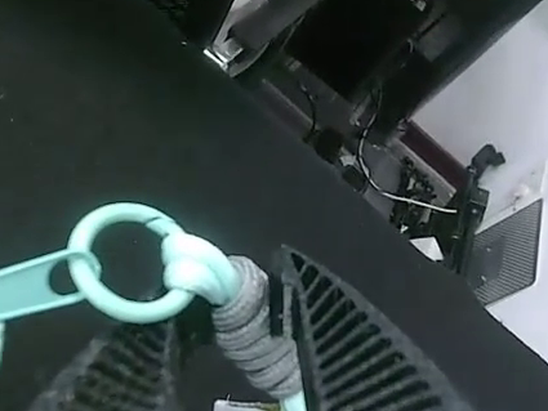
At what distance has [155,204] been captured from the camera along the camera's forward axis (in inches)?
13.10

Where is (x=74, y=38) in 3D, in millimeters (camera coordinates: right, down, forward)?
(-122, -102, 362)

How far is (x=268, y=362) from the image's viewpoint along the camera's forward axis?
0.133 metres

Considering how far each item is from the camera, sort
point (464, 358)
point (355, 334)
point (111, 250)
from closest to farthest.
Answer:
point (355, 334)
point (111, 250)
point (464, 358)

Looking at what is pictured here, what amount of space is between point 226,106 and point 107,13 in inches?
3.78

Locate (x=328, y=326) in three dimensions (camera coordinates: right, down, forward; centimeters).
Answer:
(1.0, 2.2, 10.8)

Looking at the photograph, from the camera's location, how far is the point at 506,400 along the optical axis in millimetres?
396

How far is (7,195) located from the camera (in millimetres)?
294

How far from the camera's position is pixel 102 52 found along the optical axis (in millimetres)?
367

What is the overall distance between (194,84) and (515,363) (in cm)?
30.0

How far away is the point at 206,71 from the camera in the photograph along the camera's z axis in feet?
1.329

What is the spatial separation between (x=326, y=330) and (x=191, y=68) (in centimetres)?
32.1

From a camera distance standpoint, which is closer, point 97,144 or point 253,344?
point 253,344

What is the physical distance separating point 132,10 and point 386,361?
0.358 m

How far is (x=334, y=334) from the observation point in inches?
4.15

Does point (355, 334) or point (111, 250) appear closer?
point (355, 334)

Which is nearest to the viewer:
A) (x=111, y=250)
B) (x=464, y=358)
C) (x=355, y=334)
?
(x=355, y=334)

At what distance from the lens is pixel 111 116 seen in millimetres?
348

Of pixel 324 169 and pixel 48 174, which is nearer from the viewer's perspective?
pixel 48 174

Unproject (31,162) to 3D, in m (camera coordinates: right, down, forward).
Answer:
(-0.125, -0.022, 0.308)

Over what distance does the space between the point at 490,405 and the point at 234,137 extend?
9.68 inches

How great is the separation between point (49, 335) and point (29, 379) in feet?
0.068

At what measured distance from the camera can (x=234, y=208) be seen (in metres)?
0.359
